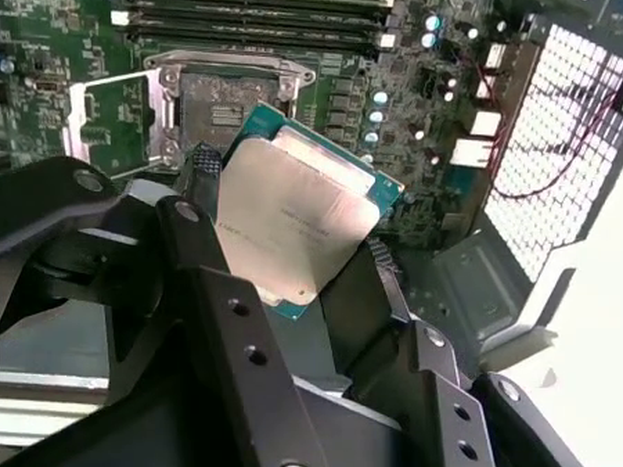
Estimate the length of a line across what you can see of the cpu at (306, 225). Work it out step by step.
Actual size ≈ 4.3 cm
Edges: (221, 173), (353, 254)
Apparent size = √((353 − 221)² + (254 − 173)²) = 155 px
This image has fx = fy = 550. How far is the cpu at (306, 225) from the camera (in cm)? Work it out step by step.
Depth = focal length × actual size ÷ apparent size = 550 × 4.3 ÷ 155 = 15.3 cm
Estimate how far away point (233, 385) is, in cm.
7.1
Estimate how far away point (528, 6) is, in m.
0.29
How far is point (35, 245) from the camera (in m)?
0.09
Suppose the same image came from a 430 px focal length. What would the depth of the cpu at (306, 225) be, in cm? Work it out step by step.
Depth = focal length × actual size ÷ apparent size = 430 × 4.3 ÷ 155 = 11.9 cm
